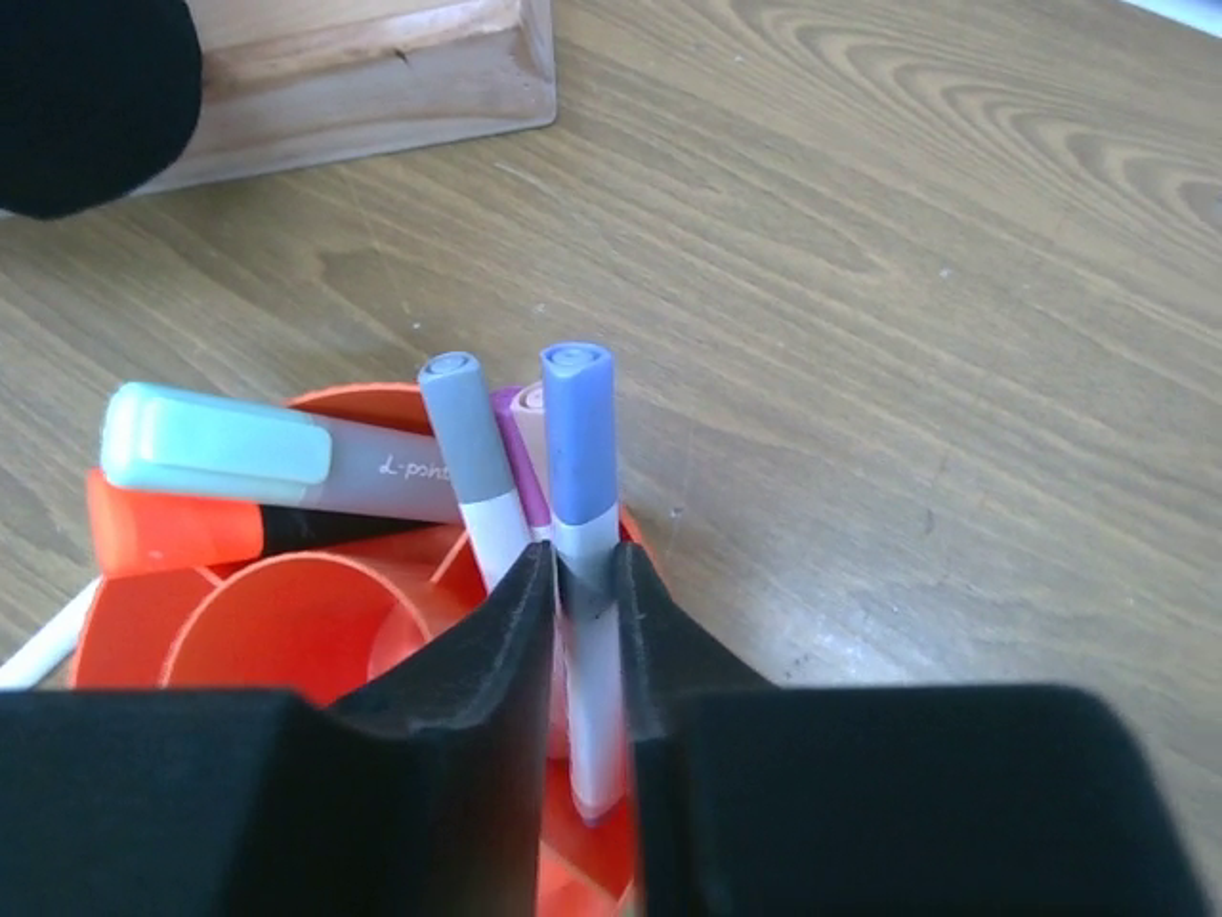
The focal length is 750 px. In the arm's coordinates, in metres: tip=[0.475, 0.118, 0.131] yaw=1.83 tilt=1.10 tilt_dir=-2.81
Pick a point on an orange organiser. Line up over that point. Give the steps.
Orange organiser: pixel (312, 621)
Spot straight below the gripper: (585, 561)
Offset right in the picture ≈ -0.076 m
Offset up in the picture ≈ -0.011 m
Picture right, in the arm's axes = (cos(yaw), sin(yaw)) = (cos(1.83), sin(1.83)) = (-0.256, 0.967)
Picture up, in the arm's axes = (-sin(yaw), cos(yaw)) = (-0.967, -0.256)
Move = offset right × picture right + offset up × picture up = -0.076 × (-0.256, 0.967) + (-0.011) × (-0.967, -0.256) = (0.030, -0.071) m
New position = tip + move = (0.475, 0.118) + (0.030, -0.071) = (0.505, 0.047) m
Length of the move = √(0.030² + (-0.071)²) = 0.077 m
Lined up before the move (within 0.02 m)? 0.077 ≥ 0.02, so no
